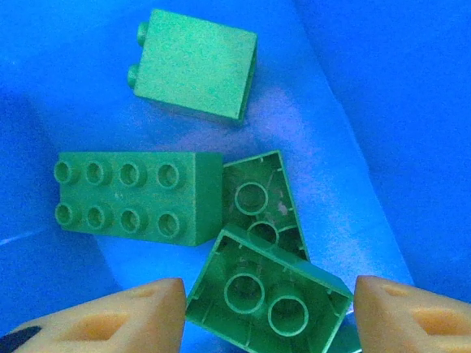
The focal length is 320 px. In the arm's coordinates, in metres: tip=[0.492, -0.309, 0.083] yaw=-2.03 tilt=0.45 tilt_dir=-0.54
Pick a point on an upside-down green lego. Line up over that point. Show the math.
Upside-down green lego: at (272, 301)
Where the gripper would land: (266, 281)
Error right in the image ≈ 0.002 m
Error up in the image ≈ -0.004 m
Image right, in the arm's axes = (cos(yaw), sin(yaw)) = (cos(-2.03), sin(-2.03)) = (-0.443, -0.896)
Image up, in the arm's axes = (-sin(yaw), cos(yaw)) = (0.896, -0.443)
Move = error right * image right + error up * image up = 0.002 * (-0.443, -0.896) + (-0.004) * (0.896, -0.443) = (-0.004, 0.000) m
New position = tip + move = (0.492, -0.309) + (-0.004, 0.000) = (0.488, -0.309) m
Distance to move = sqrt((-0.004)^2 + 0.000^2) = 0.004 m
Lined up before the move (within 0.02 m)? 0.004 < 0.02, so yes
